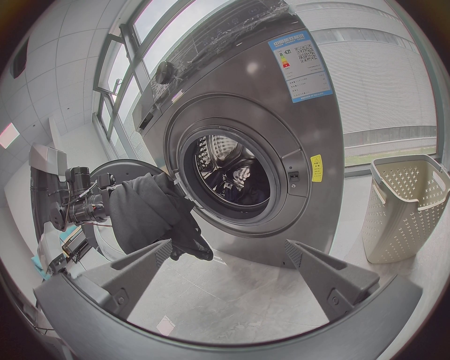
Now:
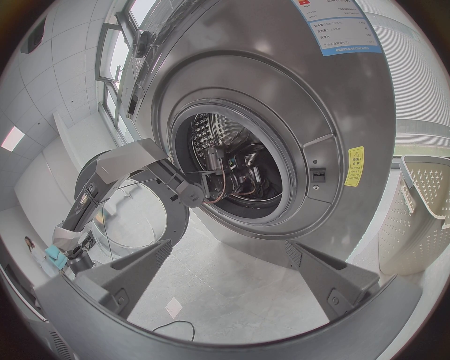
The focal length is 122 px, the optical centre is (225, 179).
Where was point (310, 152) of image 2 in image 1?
[286, 161]
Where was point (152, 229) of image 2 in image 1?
hidden
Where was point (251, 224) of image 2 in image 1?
[245, 225]
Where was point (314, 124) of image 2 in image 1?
[287, 142]
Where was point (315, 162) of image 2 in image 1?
[290, 167]
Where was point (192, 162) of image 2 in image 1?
[194, 173]
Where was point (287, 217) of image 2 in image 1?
[275, 213]
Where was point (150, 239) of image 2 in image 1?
hidden
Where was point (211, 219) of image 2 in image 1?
[209, 226]
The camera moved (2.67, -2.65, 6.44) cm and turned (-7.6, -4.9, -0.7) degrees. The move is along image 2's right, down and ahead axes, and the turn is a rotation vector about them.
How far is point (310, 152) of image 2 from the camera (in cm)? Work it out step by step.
In image 1: (286, 161)
Lens distortion: too large to triangulate
Depth by eye ≈ 13.0 cm
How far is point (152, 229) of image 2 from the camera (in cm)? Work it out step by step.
In image 1: hidden, so can't triangulate
Depth by eye ≈ 38.5 cm
